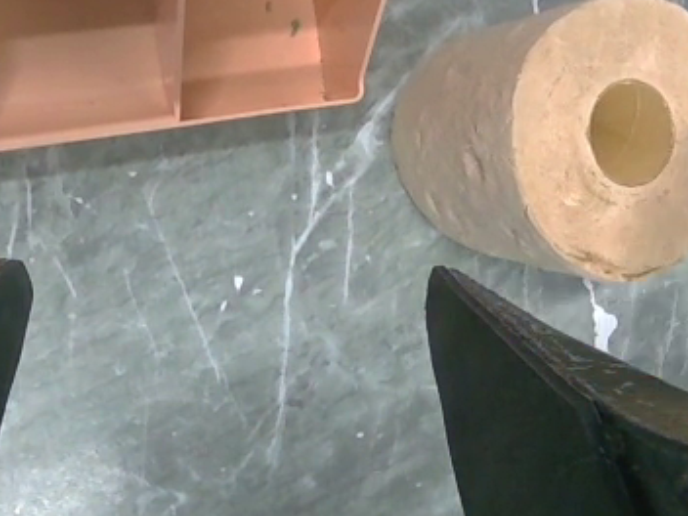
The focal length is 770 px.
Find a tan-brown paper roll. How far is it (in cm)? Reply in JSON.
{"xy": [571, 139], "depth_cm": 28.9}
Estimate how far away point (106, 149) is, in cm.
34.8
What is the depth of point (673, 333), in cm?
43.6
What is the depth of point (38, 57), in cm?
31.3
